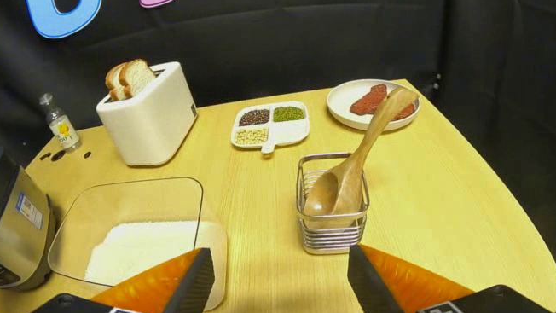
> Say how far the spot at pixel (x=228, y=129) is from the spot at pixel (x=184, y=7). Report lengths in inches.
15.3 inches
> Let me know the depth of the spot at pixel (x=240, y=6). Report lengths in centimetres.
60.3 centimetres
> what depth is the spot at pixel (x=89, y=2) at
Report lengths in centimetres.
49.9 centimetres
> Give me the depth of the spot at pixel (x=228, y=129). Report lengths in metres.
0.582 metres
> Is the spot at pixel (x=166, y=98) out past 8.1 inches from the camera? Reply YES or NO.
YES
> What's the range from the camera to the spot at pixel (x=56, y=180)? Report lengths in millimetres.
521 millimetres
